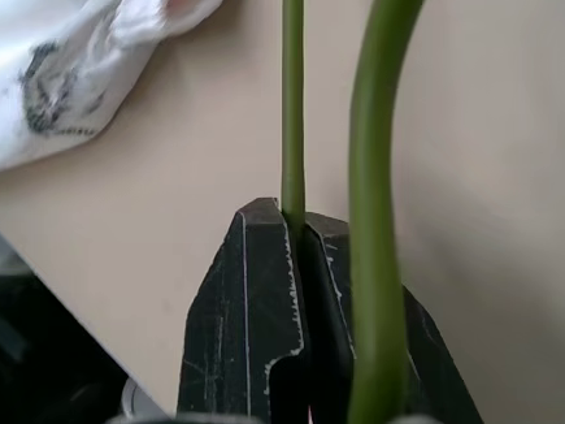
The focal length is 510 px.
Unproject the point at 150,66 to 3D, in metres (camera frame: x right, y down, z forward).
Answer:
(-0.040, -0.044, 0.154)

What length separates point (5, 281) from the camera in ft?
1.13

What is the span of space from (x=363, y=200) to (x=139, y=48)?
10.5cm

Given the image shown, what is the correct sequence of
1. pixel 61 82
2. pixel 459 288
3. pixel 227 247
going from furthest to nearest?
pixel 61 82
pixel 459 288
pixel 227 247

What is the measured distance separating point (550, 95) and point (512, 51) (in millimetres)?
11

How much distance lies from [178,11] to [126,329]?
3.73 inches

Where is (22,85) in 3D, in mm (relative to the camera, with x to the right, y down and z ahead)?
(-76, -37, 145)

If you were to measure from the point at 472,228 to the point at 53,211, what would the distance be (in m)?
0.14

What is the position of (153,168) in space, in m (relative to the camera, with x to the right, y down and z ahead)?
(-0.038, -0.013, 0.152)

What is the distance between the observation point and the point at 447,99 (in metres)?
0.11

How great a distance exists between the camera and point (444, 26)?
0.354ft

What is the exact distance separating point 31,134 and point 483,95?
127 mm

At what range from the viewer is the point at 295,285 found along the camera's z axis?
66 millimetres

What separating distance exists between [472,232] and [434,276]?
0.46 inches

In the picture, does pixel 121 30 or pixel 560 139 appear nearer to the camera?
pixel 560 139

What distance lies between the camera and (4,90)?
0.15 metres

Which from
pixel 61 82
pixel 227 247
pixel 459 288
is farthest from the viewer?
pixel 61 82

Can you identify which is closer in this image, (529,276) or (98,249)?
(529,276)

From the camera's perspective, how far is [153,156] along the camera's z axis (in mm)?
152

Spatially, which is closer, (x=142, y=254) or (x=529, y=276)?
(x=529, y=276)

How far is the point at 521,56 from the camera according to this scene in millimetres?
101

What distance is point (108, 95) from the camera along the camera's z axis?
0.480 ft

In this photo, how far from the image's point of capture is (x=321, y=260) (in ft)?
0.24
